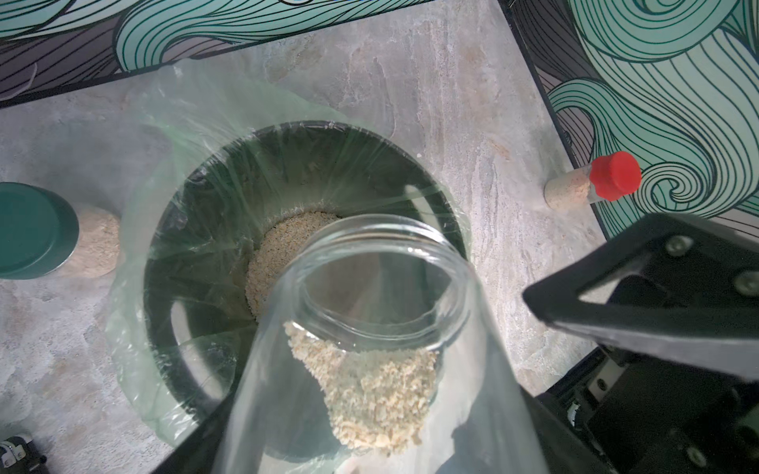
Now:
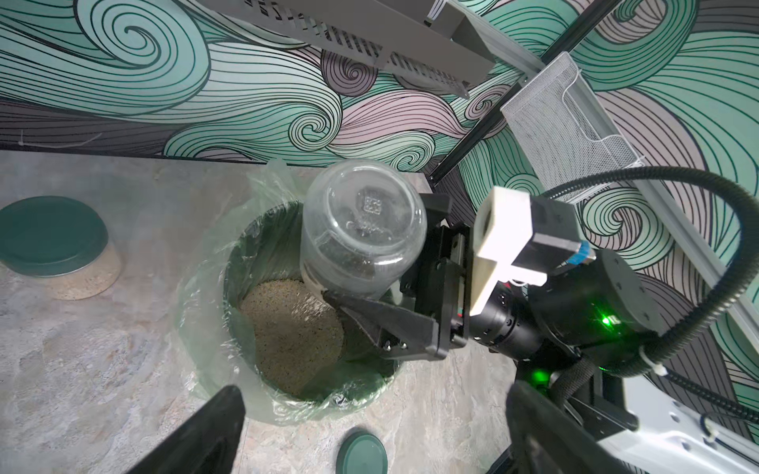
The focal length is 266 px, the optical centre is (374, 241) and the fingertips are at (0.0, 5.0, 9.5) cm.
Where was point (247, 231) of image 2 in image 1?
[164, 222]
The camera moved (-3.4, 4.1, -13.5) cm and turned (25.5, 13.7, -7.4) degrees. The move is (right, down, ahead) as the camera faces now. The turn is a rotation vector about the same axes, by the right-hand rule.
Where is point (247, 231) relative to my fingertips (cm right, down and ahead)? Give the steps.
In image 1: (164, 222)
Lens distortion: small
Without the rotation = (164, 222) rotated by (-25.5, -13.7, 7.4) degrees = (14, 315)
Disparity in x = 14 - 247 = -233 px
Pixels from centre = 14 - 374 = -360 px
Depth = (focal length * move right - pixels from centre * move ahead) / disparity = (266 * (-3.4) - (-360) * (-13.5)) / (-233) = (-904.4 - 4860) / (-233) = -5764.4 / (-233) = 24.7 cm
Right of the camera = (x - centre x) * depth / focal length = (247 - 374) * 24.7 / 266 = -11.8 cm
Down from the camera = (y - centre y) * depth / focal length = (231 - 241) * 24.7 / 266 = -0.9 cm
From the fingertips = (right, down, depth) - fingertips = (-11.8, -0.9, 24.7) - (0.0, 5.0, 9.5) = (-11.8, -5.9, 15.2) cm
Between the fingers? no
